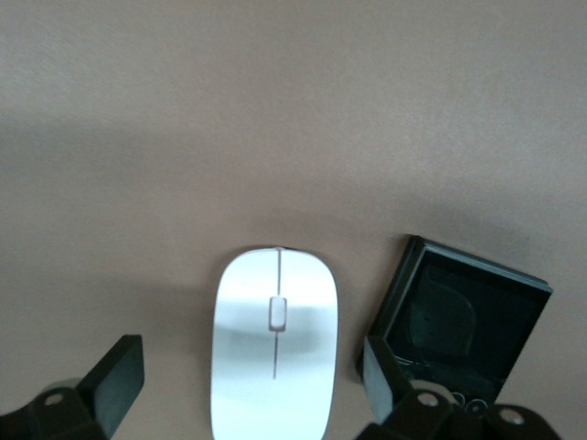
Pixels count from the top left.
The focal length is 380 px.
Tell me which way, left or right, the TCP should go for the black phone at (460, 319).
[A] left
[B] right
B
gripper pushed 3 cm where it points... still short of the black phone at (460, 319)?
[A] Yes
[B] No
B
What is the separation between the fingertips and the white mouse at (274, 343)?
1.1 cm.
